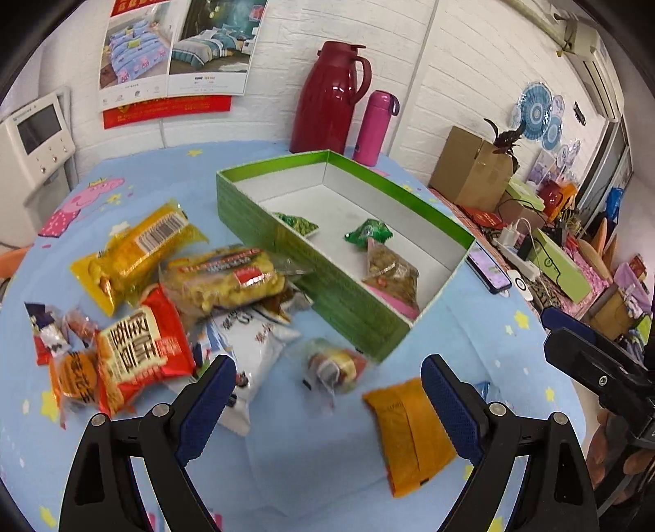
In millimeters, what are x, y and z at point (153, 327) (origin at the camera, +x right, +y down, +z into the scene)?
(-128, 29, 151)

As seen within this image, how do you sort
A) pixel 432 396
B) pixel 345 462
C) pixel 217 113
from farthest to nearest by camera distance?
pixel 217 113 → pixel 345 462 → pixel 432 396

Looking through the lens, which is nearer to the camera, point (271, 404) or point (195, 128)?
point (271, 404)

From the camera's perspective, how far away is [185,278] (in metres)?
0.17

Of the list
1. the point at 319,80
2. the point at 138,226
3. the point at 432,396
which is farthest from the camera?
the point at 319,80

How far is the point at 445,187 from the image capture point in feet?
2.46

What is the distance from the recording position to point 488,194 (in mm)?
728

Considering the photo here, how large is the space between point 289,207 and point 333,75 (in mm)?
343

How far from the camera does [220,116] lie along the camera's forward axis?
0.48 meters

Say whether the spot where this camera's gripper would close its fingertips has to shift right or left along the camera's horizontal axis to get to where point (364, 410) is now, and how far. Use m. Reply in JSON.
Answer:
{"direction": "right", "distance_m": 0.030}

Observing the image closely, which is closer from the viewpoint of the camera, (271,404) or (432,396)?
(432,396)

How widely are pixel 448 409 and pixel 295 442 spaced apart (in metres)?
0.13

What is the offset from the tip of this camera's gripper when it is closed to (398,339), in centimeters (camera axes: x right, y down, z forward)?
(5.3, 0.5, 5.4)

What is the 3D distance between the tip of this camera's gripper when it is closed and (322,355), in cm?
5.0

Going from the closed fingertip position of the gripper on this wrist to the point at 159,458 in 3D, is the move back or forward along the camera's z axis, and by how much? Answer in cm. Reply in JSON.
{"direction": "back", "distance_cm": 8.7}

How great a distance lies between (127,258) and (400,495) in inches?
11.64

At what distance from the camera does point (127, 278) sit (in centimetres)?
16.3

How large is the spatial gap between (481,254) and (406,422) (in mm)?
341

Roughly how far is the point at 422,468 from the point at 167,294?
0.790ft

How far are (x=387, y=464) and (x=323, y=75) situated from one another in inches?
25.37

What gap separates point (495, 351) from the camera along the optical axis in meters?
0.26

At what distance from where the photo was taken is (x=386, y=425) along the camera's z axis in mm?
170

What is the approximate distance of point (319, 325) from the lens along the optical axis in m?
0.24

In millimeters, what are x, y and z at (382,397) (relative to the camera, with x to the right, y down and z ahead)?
(44, 89, 188)

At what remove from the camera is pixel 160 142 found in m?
0.46

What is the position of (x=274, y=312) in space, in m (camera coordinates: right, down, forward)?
(-0.046, 0.021, 0.212)

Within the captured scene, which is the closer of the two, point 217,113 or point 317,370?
point 317,370
